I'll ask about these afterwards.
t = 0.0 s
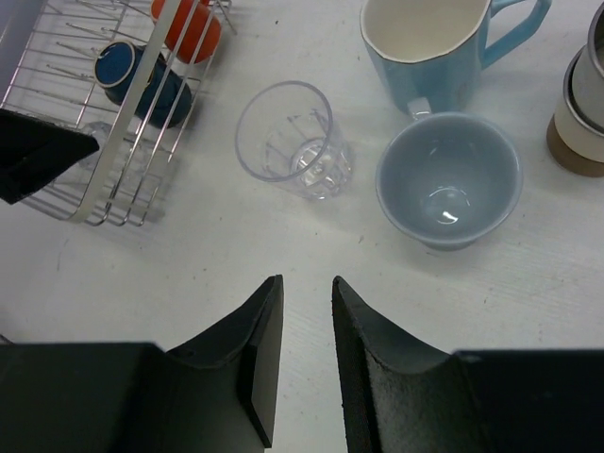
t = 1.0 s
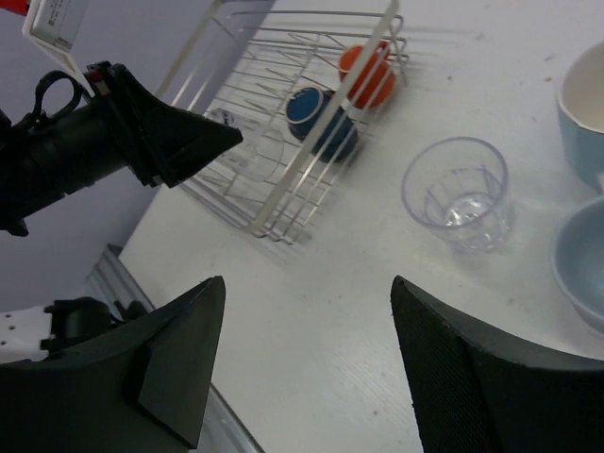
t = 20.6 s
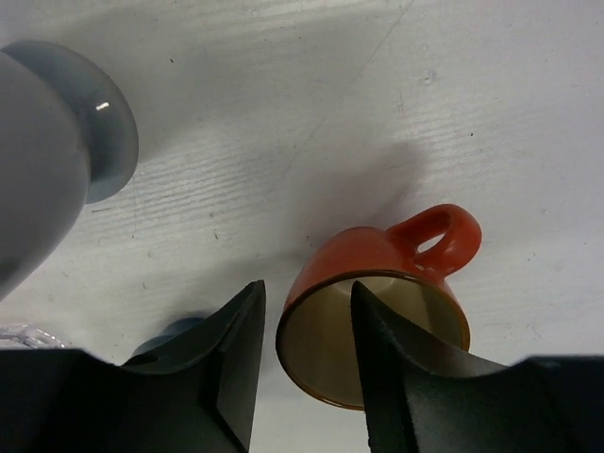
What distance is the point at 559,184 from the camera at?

6.2 inches

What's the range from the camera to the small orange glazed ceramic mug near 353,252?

5.2 inches

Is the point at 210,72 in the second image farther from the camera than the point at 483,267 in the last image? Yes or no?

yes

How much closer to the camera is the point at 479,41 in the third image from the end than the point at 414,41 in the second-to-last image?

10.1 inches

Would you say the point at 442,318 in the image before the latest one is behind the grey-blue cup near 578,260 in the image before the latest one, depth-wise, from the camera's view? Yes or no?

no

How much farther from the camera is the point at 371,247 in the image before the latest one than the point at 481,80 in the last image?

11.0 inches

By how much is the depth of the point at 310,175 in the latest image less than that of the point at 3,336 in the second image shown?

9.9 inches

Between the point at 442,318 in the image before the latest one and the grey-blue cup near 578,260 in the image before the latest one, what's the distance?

8.4 inches

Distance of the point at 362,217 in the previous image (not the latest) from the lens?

17.3 inches

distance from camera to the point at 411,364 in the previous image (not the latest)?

4.8 inches

